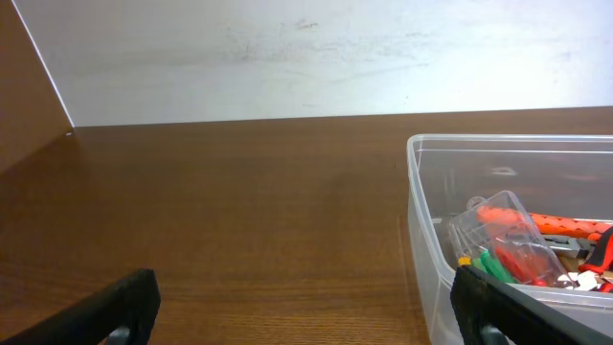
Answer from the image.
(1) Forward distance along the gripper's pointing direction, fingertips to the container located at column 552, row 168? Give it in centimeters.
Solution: 21 cm.
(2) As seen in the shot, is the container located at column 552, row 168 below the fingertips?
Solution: No.
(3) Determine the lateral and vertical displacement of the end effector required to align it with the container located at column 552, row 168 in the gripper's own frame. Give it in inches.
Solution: Right by 10 in / down by 2 in.
